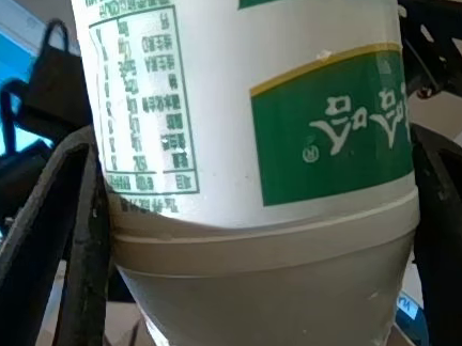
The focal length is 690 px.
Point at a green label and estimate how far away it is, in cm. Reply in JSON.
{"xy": [330, 123], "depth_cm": 8.7}
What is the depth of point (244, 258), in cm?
8.8
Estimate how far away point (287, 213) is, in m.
0.09
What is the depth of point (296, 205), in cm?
8.7
